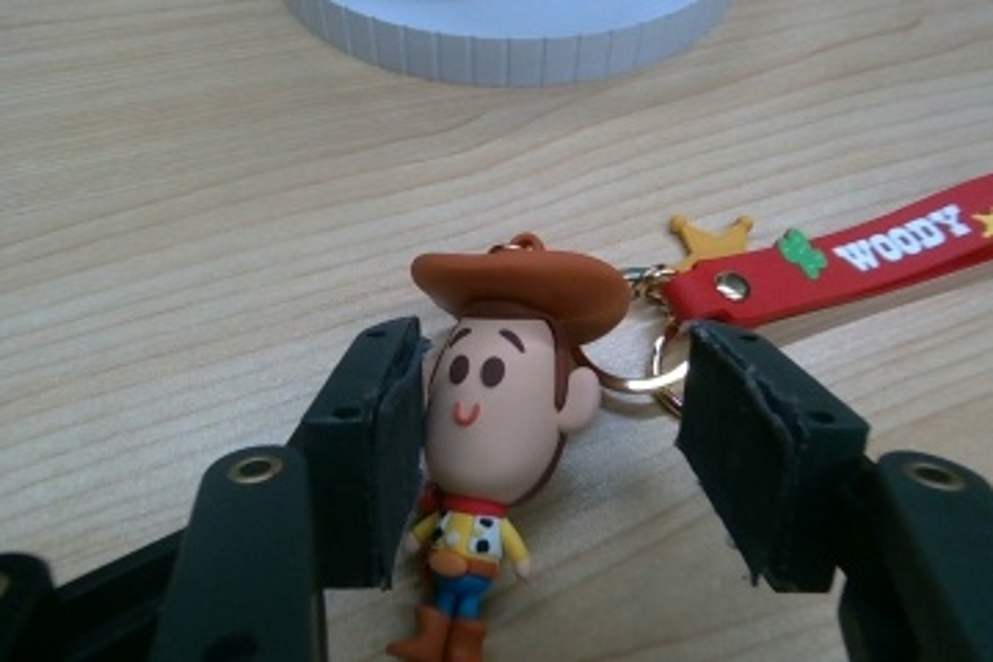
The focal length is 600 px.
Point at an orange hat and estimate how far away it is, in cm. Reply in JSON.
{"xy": [564, 282], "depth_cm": 8.6}
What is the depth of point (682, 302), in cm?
12.7
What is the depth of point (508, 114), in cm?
17.2
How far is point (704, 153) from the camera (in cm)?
16.5
